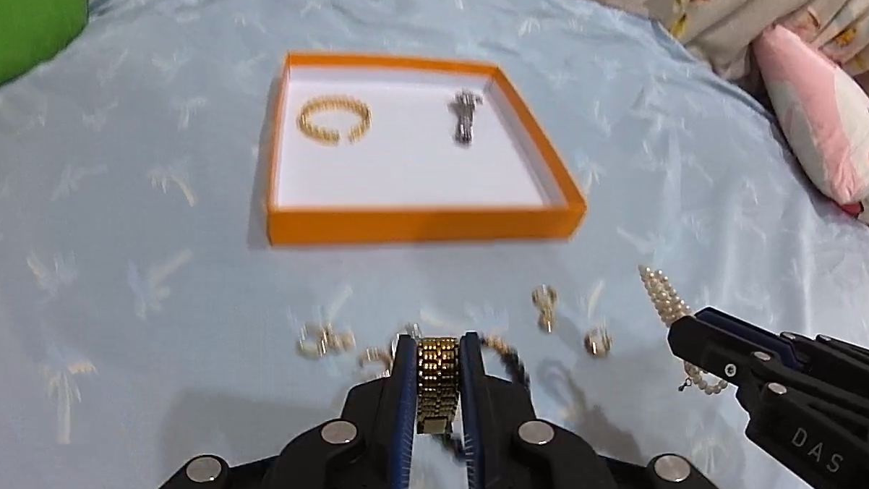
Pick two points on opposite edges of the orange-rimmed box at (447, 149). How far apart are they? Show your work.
Actual size ~ 21.8 cm
Endpoints: (272, 149), (554, 149)
Apparent size = 554 - 272 = 282 px
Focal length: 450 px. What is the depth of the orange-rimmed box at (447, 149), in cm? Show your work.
Distance = focal length * actual size / apparent size = 450 * 21.8 / 282 = 34.8 cm
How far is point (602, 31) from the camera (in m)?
0.564
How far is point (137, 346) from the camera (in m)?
0.192
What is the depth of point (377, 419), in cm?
8.0
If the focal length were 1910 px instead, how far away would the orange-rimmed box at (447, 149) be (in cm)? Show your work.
Distance = focal length * actual size / apparent size = 1910 * 21.8 / 282 = 147.7 cm
